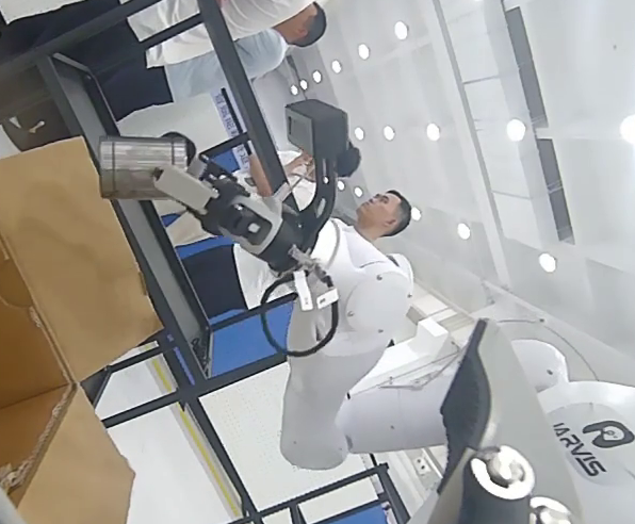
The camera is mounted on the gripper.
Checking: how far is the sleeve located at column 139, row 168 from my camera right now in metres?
About 0.41 m.
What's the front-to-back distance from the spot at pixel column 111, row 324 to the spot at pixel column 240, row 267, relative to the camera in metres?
About 1.75 m.
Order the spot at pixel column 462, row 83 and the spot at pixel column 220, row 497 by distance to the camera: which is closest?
The spot at pixel column 220, row 497.
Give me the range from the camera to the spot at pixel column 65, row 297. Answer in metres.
About 0.46 m.
